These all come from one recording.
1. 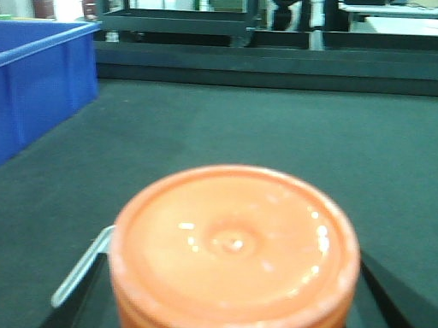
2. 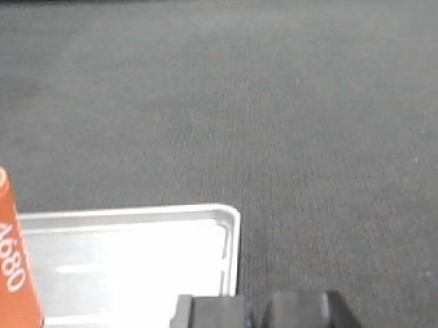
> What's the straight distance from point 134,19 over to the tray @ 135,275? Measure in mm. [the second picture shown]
My estimate is 571 millimeters.
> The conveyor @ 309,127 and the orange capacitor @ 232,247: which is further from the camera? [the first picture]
Farther: the conveyor
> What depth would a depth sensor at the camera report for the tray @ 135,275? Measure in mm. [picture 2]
It's 354 millimeters away.
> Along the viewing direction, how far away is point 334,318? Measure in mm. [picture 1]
The camera is 70 millimeters from point 334,318.
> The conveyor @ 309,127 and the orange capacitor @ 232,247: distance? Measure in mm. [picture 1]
Just about 793 millimeters.
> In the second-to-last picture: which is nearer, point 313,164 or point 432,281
Should be point 432,281.
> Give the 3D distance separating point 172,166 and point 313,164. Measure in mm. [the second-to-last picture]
About 234 millimeters.
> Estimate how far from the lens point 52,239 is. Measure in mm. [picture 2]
Its depth is about 393 millimeters.
